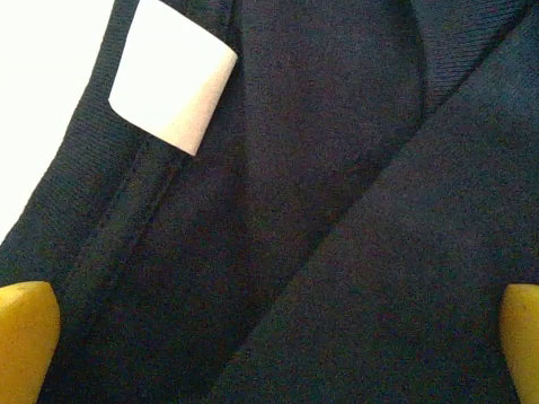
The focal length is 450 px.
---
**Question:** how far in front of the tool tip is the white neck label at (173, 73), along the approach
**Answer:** approximately 2.5 cm

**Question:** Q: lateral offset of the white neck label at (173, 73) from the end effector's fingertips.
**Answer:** left 2.3 cm

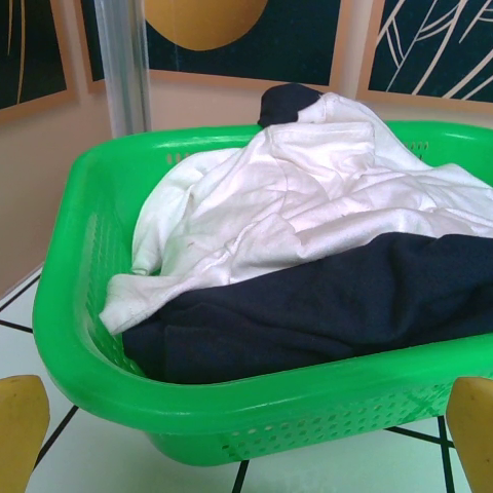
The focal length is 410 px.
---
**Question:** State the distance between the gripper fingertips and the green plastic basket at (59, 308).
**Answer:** approximately 9.2 cm

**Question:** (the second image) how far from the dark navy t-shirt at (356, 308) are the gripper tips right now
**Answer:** approximately 9.1 cm

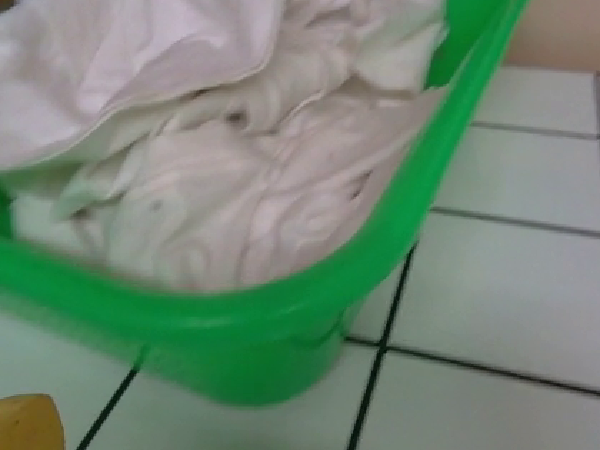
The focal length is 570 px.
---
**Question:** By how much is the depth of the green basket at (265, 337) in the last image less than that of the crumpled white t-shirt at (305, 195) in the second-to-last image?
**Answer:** 14.5 cm

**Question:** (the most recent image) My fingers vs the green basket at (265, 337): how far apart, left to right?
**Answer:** left 1.8 cm

